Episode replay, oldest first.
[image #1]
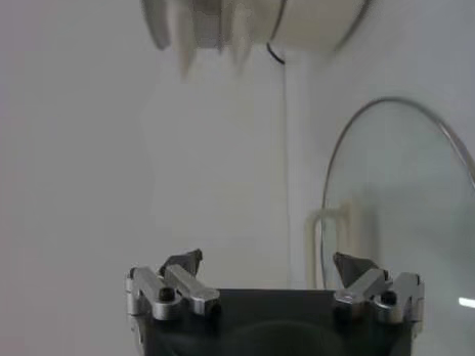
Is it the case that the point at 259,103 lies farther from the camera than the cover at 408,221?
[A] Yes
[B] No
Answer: A
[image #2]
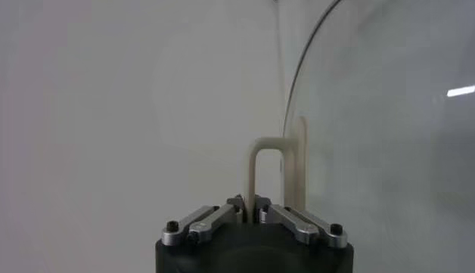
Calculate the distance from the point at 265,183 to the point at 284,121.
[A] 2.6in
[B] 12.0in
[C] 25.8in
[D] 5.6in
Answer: D
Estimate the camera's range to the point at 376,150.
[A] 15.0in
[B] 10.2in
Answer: B
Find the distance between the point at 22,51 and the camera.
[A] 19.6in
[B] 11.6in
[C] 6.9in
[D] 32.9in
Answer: A
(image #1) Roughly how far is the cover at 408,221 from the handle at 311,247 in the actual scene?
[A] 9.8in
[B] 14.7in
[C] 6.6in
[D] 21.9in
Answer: A
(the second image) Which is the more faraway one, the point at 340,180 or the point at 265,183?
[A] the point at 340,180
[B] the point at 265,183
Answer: B
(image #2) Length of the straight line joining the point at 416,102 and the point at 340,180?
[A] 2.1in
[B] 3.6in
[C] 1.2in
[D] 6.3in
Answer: D
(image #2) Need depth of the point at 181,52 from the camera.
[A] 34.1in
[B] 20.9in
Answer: B
